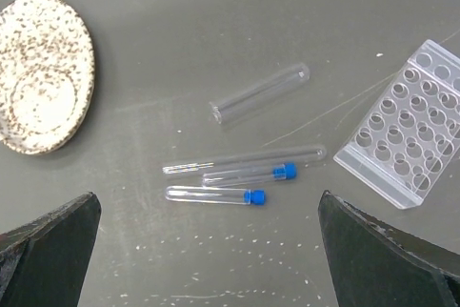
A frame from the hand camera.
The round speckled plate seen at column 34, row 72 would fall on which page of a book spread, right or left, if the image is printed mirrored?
right
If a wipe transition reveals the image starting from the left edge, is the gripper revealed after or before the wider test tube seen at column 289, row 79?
before
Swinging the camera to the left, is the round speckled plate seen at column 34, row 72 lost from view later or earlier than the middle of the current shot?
later
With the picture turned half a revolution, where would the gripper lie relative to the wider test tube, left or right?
right
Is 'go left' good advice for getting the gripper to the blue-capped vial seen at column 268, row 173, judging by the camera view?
no
